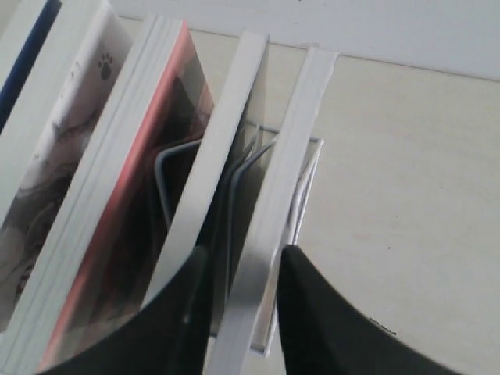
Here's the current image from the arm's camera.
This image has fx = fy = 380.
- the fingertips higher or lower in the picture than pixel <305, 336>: higher
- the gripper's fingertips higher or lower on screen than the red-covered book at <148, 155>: lower
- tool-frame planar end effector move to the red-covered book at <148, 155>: left: 42 millimeters, then up: 21 millimeters
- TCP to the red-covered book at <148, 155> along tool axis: 56 millimeters
